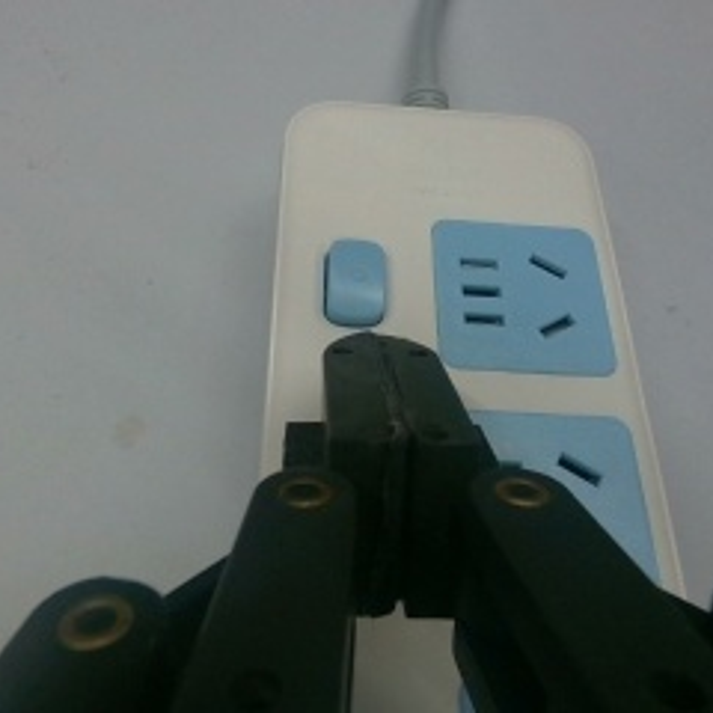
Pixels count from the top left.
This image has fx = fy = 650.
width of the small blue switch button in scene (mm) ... 11
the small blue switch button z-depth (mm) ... 123
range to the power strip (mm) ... 130
